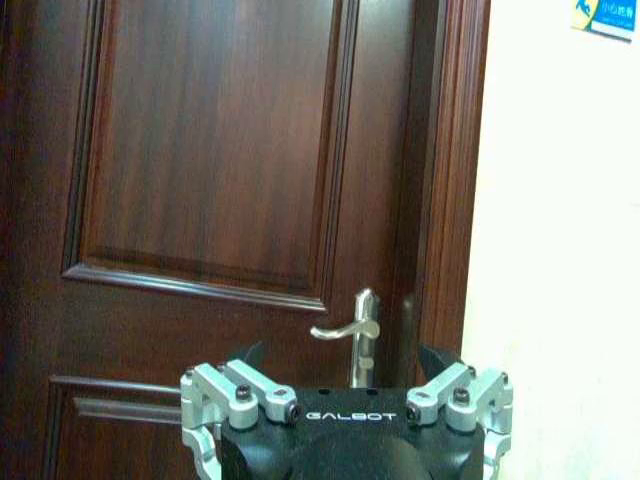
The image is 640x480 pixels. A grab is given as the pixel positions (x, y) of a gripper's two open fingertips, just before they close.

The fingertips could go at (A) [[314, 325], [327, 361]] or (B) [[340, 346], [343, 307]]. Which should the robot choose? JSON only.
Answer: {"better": "B", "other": "off_balance"}

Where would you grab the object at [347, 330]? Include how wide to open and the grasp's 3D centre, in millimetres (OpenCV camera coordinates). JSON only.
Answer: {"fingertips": [[342, 340], [343, 313]], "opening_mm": 35, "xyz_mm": [35, 111, 576]}

